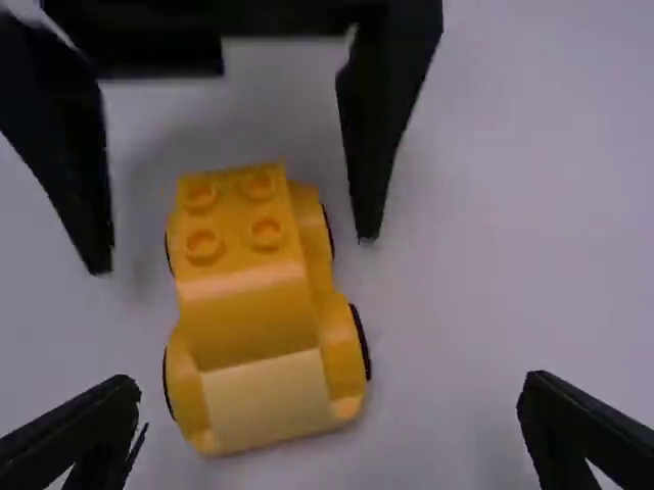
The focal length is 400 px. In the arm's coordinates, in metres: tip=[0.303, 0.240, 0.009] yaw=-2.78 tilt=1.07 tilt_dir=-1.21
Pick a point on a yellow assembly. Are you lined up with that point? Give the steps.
Yellow assembly: pixel (267, 362)
Spot straight below the gripper: (332, 421)
Offset right in the image ≈ -0.018 m
Offset up in the image ≈ 0.011 m
Image right, in the arm's axes = (cos(yaw), sin(yaw)) = (cos(-2.78), sin(-2.78)) = (-0.935, -0.354)
Image up, in the arm's axes = (-sin(yaw), cos(yaw)) = (0.354, -0.935)
Move = offset right * image right + offset up * image up = -0.018 * (-0.935, -0.354) + 0.011 * (0.354, -0.935) = (0.021, -0.004) m
New position = tip + move = (0.303, 0.240) + (0.021, -0.004) = (0.324, 0.236) m
Distance to move = sqrt(0.021^2 + (-0.004)^2) = 0.021 m
Lined up (within 0.02 m)? 0.021 >= 0.02, so no
